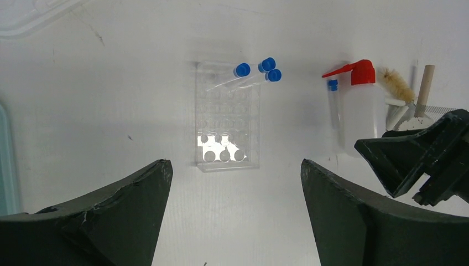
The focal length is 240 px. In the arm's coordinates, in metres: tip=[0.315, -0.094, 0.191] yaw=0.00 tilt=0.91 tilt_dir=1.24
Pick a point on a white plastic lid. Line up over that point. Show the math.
White plastic lid: pixel (26, 15)
Spot straight below the gripper: (185, 145)
Gap right in the image ≈ -0.156 m
Gap up in the image ≈ 0.131 m
Image right, in the arm's axes = (cos(yaw), sin(yaw)) = (cos(0.00), sin(0.00)) = (1.000, 0.000)
Image up, in the arm's axes = (-sin(yaw), cos(yaw)) = (0.000, 1.000)
Move = gap right × image right + gap up × image up = -0.156 × (1.000, 0.000) + 0.131 × (0.000, 1.000) = (-0.156, 0.131) m
Goal = tip + move = (0.315, -0.094) + (-0.156, 0.131) = (0.159, 0.037) m
Distance to move = √((-0.156)² + 0.131²) = 0.204 m
Lined up before the move (within 0.02 m)? 0.204 ≥ 0.02, so no
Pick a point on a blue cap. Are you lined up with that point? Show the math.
Blue cap: pixel (267, 64)
Spot straight below the gripper: (185, 145)
Gap right in the image ≈ 0.071 m
Gap up in the image ≈ 0.089 m
Image right, in the arm's axes = (cos(yaw), sin(yaw)) = (cos(0.00), sin(0.00)) = (1.000, 0.000)
Image up, in the arm's axes = (-sin(yaw), cos(yaw)) = (0.000, 1.000)
Move = gap right × image right + gap up × image up = 0.071 × (1.000, 0.000) + 0.089 × (0.000, 1.000) = (0.071, 0.089) m
Goal = tip + move = (0.315, -0.094) + (0.071, 0.089) = (0.386, -0.005) m
Distance to move = √(0.071² + 0.089²) = 0.114 m
Lined up (within 0.02 m)? 0.114 ≥ 0.02, so no
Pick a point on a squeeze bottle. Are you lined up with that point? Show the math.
Squeeze bottle: pixel (362, 95)
Spot straight below the gripper: (185, 145)
Gap right in the image ≈ 0.256 m
Gap up in the image ≈ 0.072 m
Image right, in the arm's axes = (cos(yaw), sin(yaw)) = (cos(0.00), sin(0.00)) = (1.000, 0.000)
Image up, in the arm's axes = (-sin(yaw), cos(yaw)) = (0.000, 1.000)
Move = gap right × image right + gap up × image up = 0.256 × (1.000, 0.000) + 0.072 × (0.000, 1.000) = (0.256, 0.072) m
Goal = tip + move = (0.315, -0.094) + (0.256, 0.072) = (0.571, -0.022) m
Distance to move = √(0.256² + 0.072²) = 0.266 m
Lined up (within 0.02 m)? 0.266 ≥ 0.02, so no
